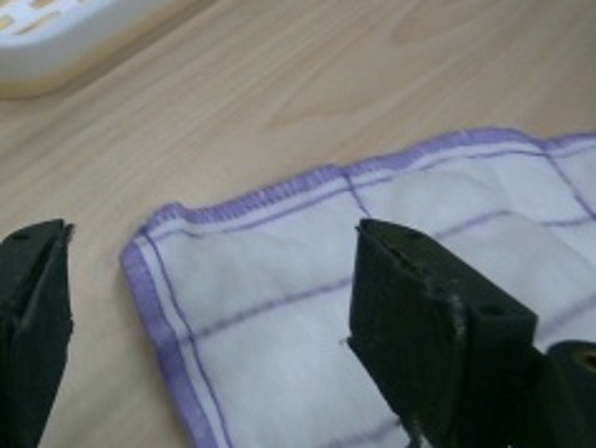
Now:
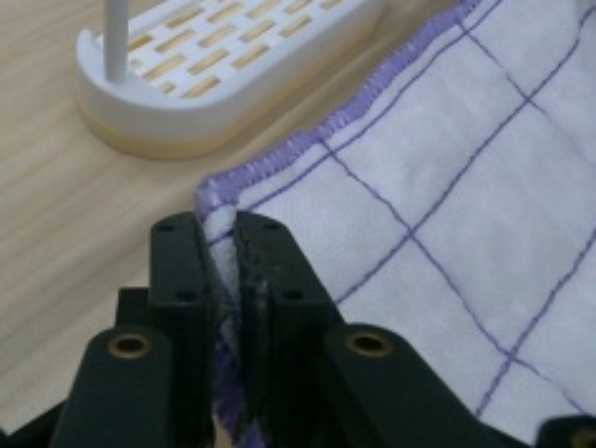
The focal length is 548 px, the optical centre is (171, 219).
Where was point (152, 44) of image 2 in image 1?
out of view
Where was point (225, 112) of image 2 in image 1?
[58, 50]
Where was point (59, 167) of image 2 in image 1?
out of view
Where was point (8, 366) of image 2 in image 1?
out of view
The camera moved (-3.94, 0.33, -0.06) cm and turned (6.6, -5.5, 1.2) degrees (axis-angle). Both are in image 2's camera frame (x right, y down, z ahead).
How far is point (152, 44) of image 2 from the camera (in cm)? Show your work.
Same point in image 1: out of view, so can't triangulate
Estimated depth ≈ 22.0 cm
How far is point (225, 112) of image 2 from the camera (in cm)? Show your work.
Same point in image 1: (58, 50)
Lens distortion: small
Corrected for the turn = (58, 50) rotated by (-6.6, 5.5, -1.2) degrees = (112, 121)
Disparity in x = 112 - 225 = -113 px
Pixels from centre = 112 - 171 = -59 px
Depth = (focal length * move right - pixels from centre * move ahead) / disparity = (548 * (-3.94) - (-59) * (-0.06)) / (-113) = (-2159.12 - 3.54) / (-113) = -2162.66 / (-113) = 19.1 cm
